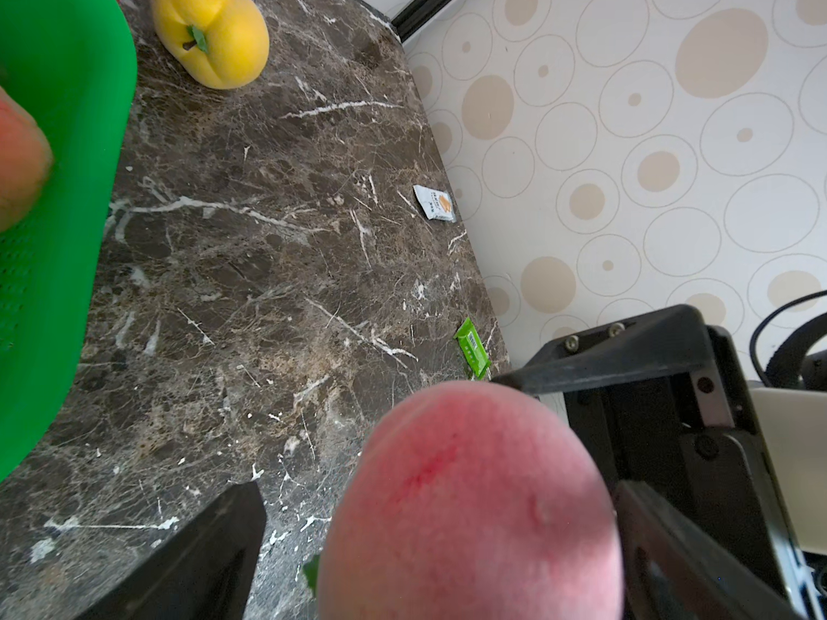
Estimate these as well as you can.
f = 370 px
Fingertips to the green basket near (46, 17): how far?
Options: 99 mm | 284 mm | 168 mm
284 mm
